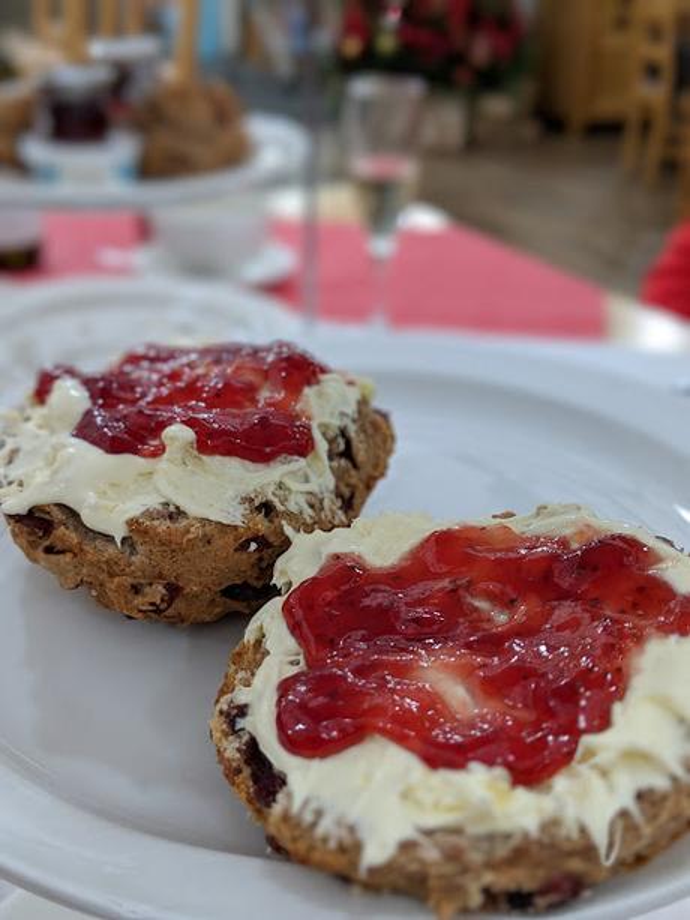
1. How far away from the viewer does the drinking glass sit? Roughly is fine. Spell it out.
One hundred twenty-four centimetres.
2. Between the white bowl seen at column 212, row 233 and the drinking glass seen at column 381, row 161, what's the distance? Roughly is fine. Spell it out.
Eighteen centimetres.
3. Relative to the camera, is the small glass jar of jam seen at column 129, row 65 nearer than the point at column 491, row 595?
No.
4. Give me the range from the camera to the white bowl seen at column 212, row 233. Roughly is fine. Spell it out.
One hundred thirty-six centimetres.
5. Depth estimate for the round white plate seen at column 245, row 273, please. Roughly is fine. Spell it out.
One hundred thirty-seven centimetres.
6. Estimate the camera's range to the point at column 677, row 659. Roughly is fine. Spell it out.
Seventy-three centimetres.
